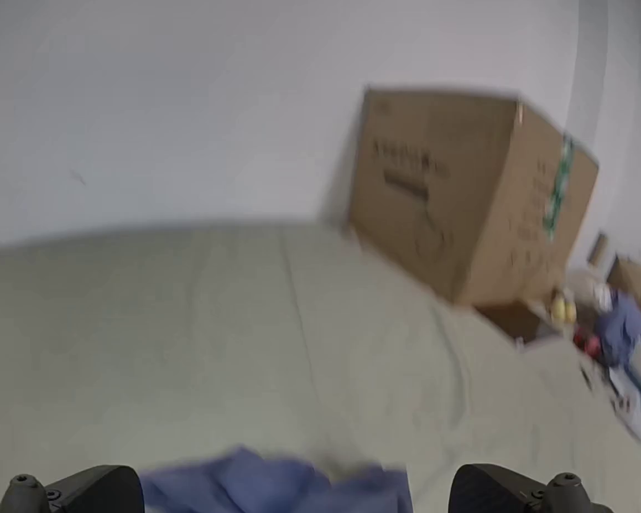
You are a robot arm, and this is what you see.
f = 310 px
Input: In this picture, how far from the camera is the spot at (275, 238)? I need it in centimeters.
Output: Approximately 92.0 centimeters.
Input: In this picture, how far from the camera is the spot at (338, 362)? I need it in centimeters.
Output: Approximately 46.9 centimeters.
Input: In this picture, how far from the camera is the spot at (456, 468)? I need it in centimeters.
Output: Approximately 31.3 centimeters.
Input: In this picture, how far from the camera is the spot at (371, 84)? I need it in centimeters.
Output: Approximately 101.3 centimeters.
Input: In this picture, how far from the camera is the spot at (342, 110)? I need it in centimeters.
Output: Approximately 102.2 centimeters.
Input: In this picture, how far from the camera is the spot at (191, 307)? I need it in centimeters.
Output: Approximately 53.5 centimeters.
